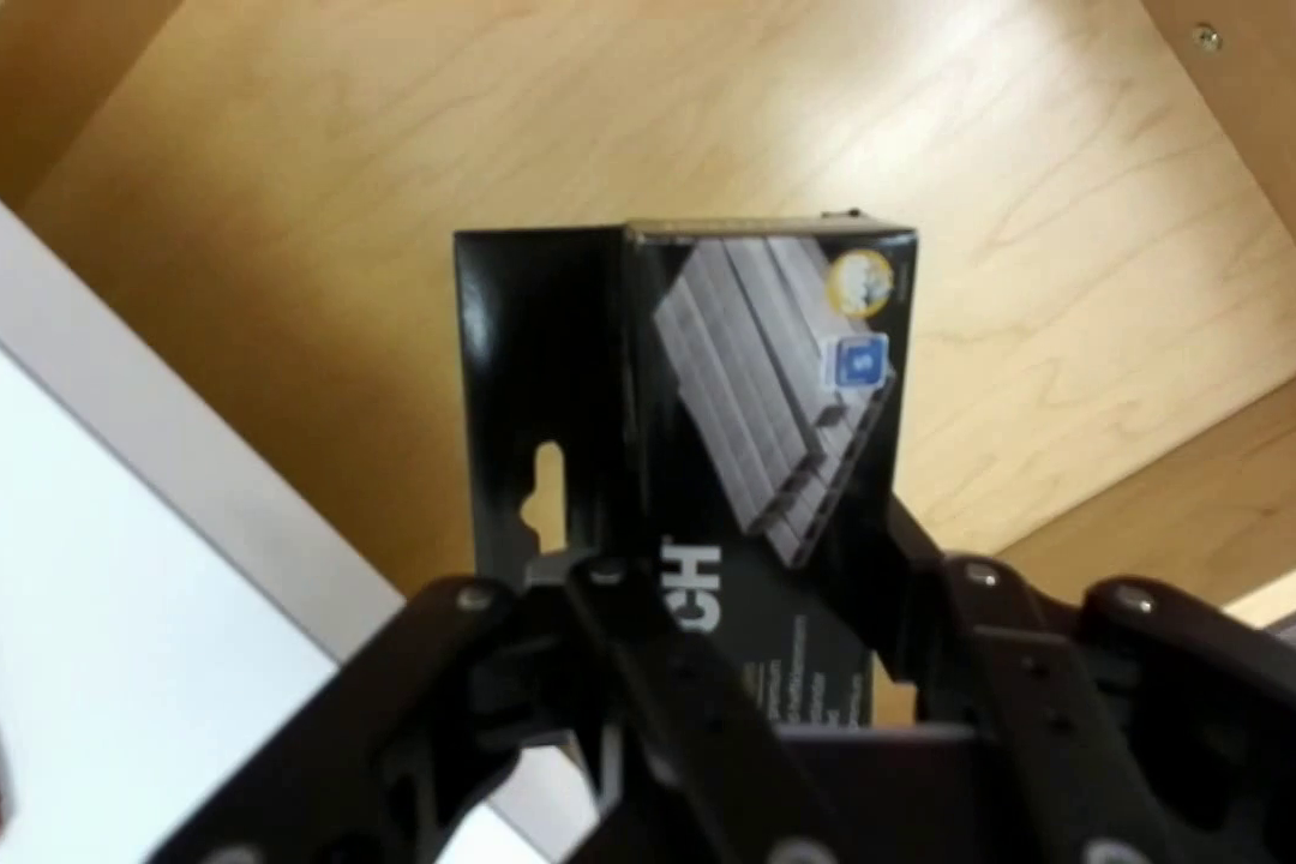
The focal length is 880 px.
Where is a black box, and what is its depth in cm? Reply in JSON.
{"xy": [684, 346], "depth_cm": 12.9}
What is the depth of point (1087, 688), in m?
0.094
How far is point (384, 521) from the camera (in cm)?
37.7
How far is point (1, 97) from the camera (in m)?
0.273
